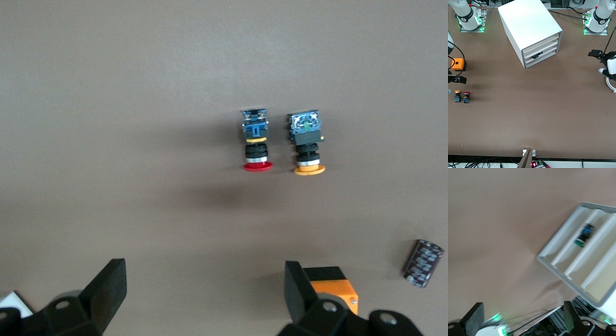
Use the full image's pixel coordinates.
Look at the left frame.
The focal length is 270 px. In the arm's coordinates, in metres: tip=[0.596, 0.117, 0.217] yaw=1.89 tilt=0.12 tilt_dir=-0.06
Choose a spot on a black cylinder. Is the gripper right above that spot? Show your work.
Black cylinder: pixel (423, 263)
Where the gripper would land: (223, 176)
Error right in the picture ≈ 0.283 m
Error up in the picture ≈ -0.123 m
Picture right, in the arm's axes = (cos(yaw), sin(yaw)) = (cos(1.89), sin(1.89)) = (-0.314, 0.949)
Picture up, in the arm's axes = (-sin(yaw), cos(yaw)) = (-0.949, -0.314)
Move = error right × picture right + error up × picture up = 0.283 × (-0.314, 0.949) + (-0.123) × (-0.949, -0.314) = (0.028, 0.307) m
Target = tip + move = (0.596, 0.117) + (0.028, 0.307) = (0.624, 0.424) m
Length of the move = √(0.028² + 0.307²) = 0.308 m
Lined up (within 0.02 m)? 0.308 ≥ 0.02, so no
